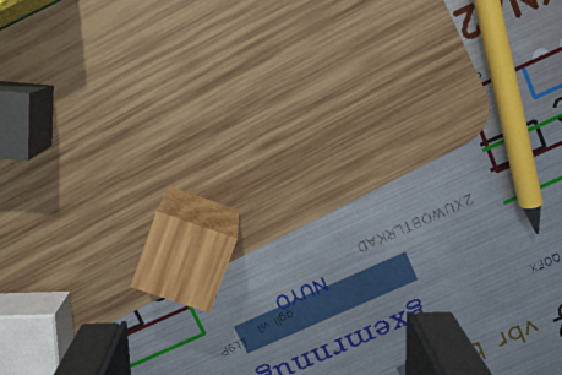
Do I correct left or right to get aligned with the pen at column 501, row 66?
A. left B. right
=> B
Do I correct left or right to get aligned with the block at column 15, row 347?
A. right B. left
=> B
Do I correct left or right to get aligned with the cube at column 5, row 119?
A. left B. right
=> A
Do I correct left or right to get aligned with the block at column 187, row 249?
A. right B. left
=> B
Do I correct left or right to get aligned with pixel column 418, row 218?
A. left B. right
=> B
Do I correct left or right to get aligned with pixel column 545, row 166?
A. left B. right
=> B
